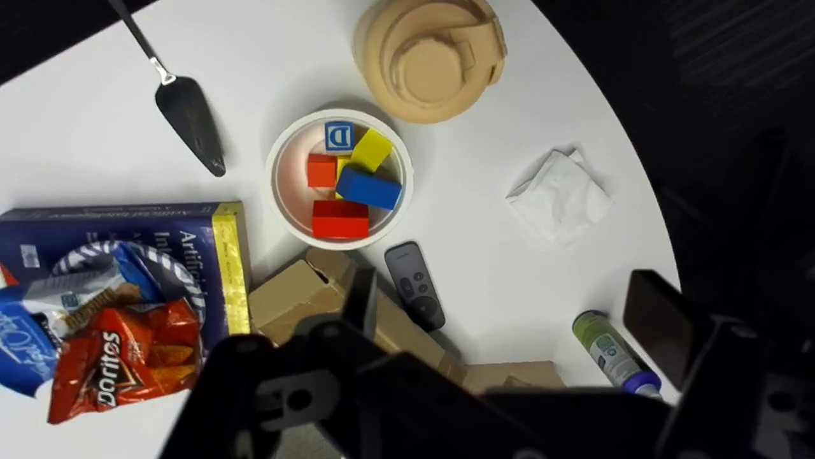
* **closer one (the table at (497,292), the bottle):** The bottle
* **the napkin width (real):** 11.0 centimeters
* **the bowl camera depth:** 52.1 centimeters
